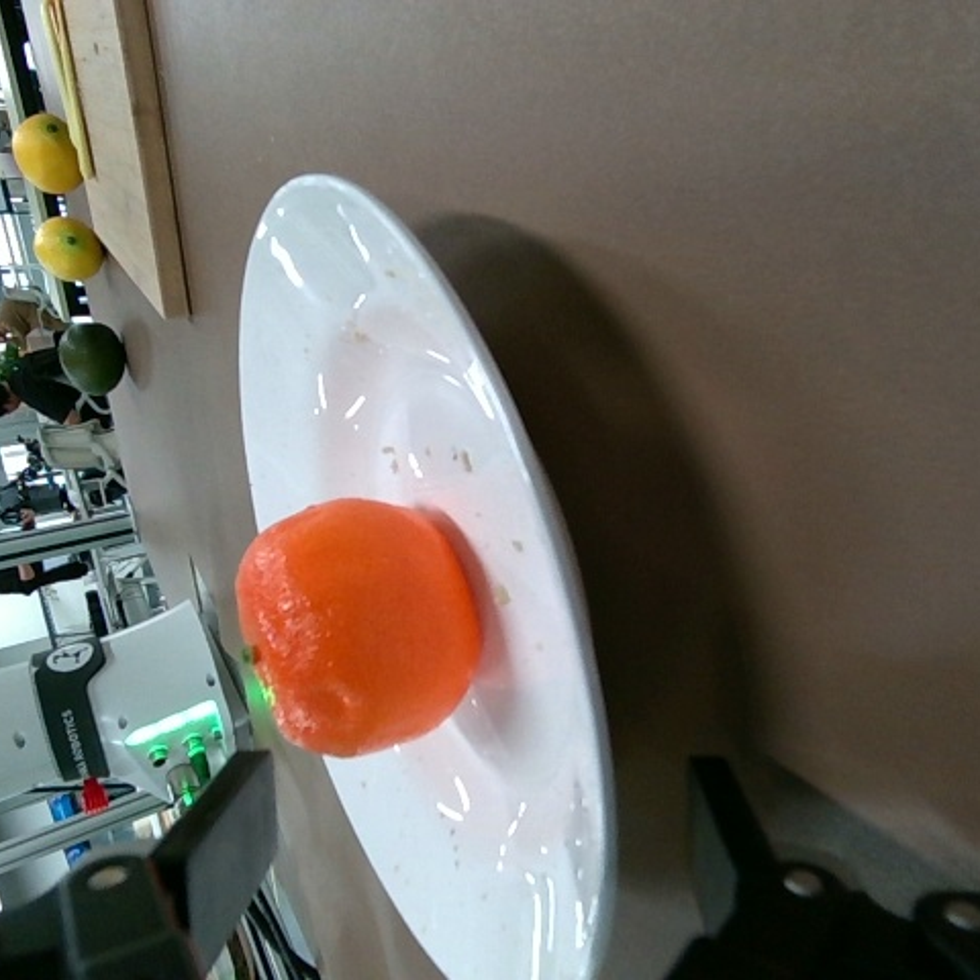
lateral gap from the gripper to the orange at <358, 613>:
Left 3.3 cm.
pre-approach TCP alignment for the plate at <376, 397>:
Left 3.6 cm / up 7.9 cm.
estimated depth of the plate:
23.2 cm.
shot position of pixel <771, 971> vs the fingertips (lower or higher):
Lower.
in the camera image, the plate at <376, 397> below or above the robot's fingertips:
Above.
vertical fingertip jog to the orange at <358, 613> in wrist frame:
Up 2.7 cm.
